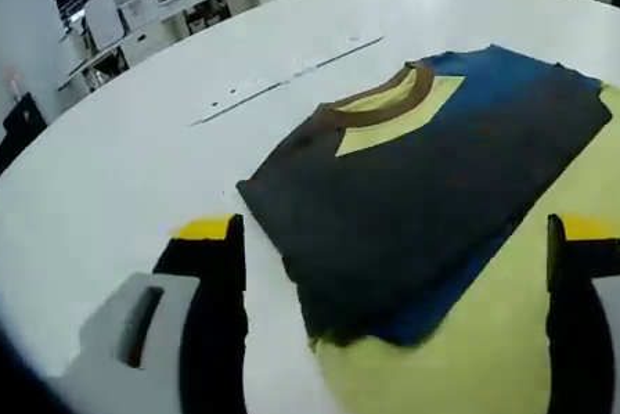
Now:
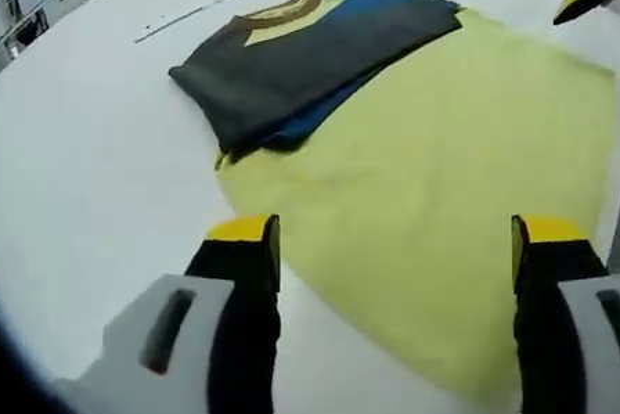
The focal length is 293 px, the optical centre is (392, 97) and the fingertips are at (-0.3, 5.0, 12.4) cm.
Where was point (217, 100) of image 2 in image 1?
[303, 248]
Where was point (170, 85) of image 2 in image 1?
[239, 206]
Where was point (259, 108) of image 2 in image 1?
[364, 268]
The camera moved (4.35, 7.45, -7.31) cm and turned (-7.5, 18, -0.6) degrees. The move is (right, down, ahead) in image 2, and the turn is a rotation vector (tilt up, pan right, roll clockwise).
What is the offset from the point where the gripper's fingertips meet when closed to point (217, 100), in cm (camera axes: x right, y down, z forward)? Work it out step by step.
In image 1: (303, 248)
Lens distortion: too large to triangulate
Estimated depth ≈ 22.0 cm
Right of the camera ≈ -15.0 cm
Down from the camera ≈ 0.3 cm
From the fingertips = (right, down, depth) − fingertips = (-15.0, 0.3, 22.0) − (-0.3, 5.0, 12.4) = (-14.7, -4.7, 9.6) cm
Would the fingertips close on that exact spot? no
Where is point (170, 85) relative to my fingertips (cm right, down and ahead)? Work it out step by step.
In image 1: (239, 206)
Lens distortion: too large to triangulate
Estimated depth ≈ 24.1 cm
Right of the camera ≈ -23.1 cm
Down from the camera ≈ -1.3 cm
From the fingertips = (right, down, depth) − fingertips = (-23.1, -1.3, 24.1) − (-0.3, 5.0, 12.4) = (-22.8, -6.3, 11.7) cm
Would the fingertips close on that exact spot? no
